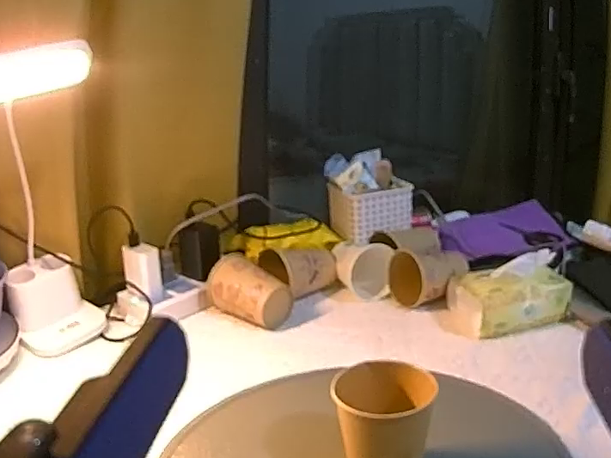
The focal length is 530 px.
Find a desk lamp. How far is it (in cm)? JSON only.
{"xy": [47, 308], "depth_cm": 48.3}
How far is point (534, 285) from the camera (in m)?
0.560
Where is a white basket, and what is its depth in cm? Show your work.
Pixel: (381, 210)
Edges: (329, 214), (411, 208)
Size in pixels = sqrt((411 - 329)**2 + (214 - 208)**2) = 82 px
Real size ~ 11.7 cm
Distance from the camera = focal length * real size / size in pixels = 530 * 11.7 / 82 = 75.6 cm
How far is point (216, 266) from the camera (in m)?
0.581
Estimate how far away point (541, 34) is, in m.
1.242
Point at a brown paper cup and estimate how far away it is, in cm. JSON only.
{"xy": [247, 292], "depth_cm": 55.6}
